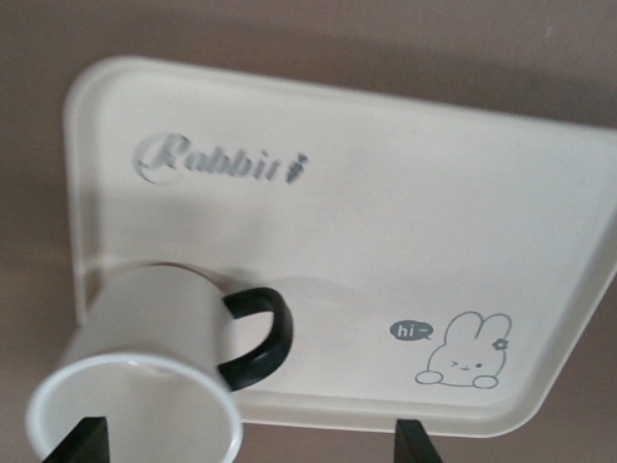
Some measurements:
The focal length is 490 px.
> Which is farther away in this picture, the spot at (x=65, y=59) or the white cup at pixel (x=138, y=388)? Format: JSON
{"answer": "white cup at pixel (x=138, y=388)"}
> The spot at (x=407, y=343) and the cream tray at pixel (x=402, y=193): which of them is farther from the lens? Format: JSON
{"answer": "spot at (x=407, y=343)"}
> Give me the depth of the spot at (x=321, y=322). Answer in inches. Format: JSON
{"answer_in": 12}
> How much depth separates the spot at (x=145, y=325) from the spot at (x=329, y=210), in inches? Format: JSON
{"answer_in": 2}
